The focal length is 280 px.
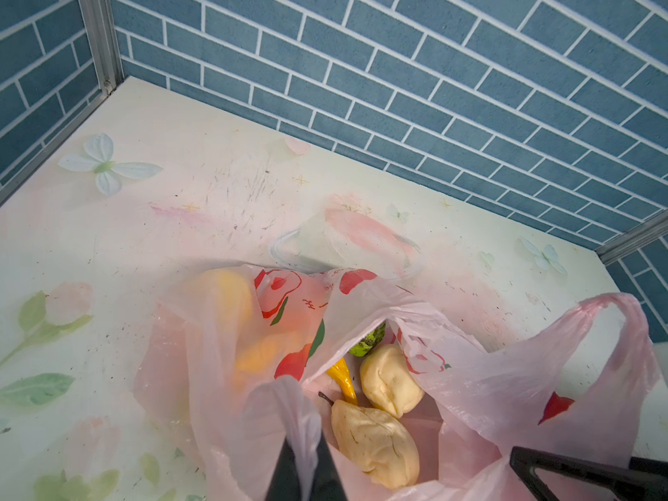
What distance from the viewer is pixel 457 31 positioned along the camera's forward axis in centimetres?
49.3

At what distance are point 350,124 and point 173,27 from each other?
34.4cm

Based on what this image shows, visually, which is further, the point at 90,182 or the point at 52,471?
the point at 90,182

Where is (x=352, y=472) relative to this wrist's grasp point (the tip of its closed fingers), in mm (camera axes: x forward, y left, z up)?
(121, -26, -104)

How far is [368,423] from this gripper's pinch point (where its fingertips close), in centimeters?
18.7

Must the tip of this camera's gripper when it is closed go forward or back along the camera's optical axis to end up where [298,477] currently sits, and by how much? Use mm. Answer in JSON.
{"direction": "back", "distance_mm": 22}

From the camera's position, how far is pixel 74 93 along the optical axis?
0.438 meters

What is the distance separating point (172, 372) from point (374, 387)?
20.4 centimetres

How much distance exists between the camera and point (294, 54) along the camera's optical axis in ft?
1.660

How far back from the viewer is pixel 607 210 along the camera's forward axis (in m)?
0.753

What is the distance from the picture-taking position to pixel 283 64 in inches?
20.32

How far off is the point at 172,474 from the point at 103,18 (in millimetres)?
620

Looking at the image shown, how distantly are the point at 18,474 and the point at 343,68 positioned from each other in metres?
0.626

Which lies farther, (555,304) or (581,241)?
(581,241)

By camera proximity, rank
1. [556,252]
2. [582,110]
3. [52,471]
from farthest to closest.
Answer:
[556,252], [582,110], [52,471]

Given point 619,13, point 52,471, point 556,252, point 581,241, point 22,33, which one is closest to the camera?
point 52,471

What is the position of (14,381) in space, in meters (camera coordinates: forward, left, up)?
(0.203, 0.275, -0.104)

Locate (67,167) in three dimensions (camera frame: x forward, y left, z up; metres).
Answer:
(0.340, 0.352, 0.103)

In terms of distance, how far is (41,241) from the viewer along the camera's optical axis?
27.6 centimetres

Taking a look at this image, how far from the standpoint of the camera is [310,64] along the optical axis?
1.703 ft

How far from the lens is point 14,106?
1.101 feet

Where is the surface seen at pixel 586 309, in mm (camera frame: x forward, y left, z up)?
(200, -162, -37)

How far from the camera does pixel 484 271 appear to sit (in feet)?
1.844

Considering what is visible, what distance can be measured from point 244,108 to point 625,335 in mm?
609

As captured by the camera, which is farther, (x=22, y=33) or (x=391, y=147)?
(x=391, y=147)

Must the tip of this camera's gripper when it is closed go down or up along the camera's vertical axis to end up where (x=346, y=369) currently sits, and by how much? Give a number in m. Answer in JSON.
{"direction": "down", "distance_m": 0.060}

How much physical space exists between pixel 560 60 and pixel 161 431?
2.423 ft
